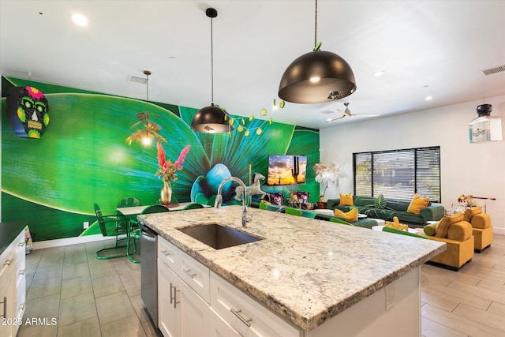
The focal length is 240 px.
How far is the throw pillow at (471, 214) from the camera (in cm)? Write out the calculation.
Edge pixels: (464, 220), (480, 206)
True size ~ 36.1 cm
Apparent size = sqrt((480 - 464)**2 + (220 - 206)**2) = 21 px
Distance = focal length * true size / apparent size = 240 * 36.1 / 21 = 412.6 cm
